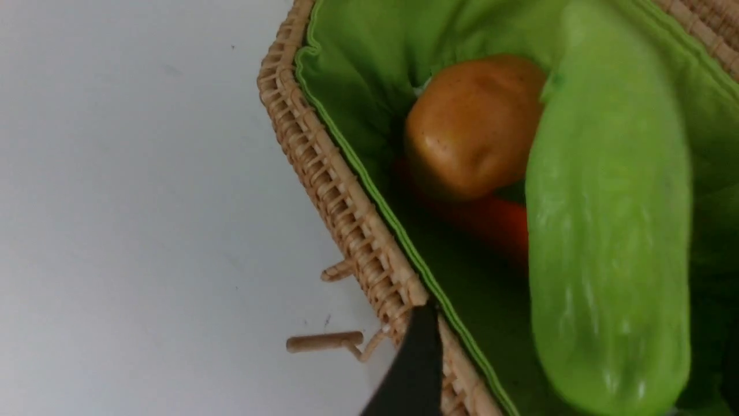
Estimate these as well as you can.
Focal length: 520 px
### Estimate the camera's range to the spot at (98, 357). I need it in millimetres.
The depth is 326 millimetres.

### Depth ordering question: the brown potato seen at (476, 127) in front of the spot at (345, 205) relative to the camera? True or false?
False

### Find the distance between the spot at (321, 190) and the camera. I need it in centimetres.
It's about 21.4 centimetres away.

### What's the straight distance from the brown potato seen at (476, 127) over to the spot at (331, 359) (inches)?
It comes to 6.2 inches.

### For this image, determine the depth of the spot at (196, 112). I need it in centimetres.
Close to 38.8 centimetres.

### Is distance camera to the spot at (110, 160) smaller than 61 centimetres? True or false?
True

